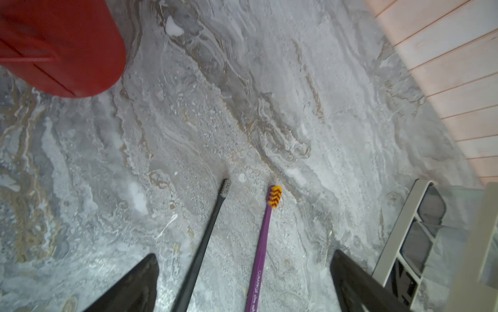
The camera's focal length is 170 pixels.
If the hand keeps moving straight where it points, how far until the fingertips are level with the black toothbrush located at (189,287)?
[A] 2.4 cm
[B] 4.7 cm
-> B
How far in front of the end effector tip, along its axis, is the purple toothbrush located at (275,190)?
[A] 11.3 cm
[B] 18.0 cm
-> A
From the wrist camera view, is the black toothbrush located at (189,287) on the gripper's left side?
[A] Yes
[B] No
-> A
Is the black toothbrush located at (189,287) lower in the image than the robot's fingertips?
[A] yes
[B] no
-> A
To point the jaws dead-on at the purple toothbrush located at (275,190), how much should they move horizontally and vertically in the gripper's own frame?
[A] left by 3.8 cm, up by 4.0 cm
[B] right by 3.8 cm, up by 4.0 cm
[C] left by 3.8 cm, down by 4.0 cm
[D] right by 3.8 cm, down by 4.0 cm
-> D
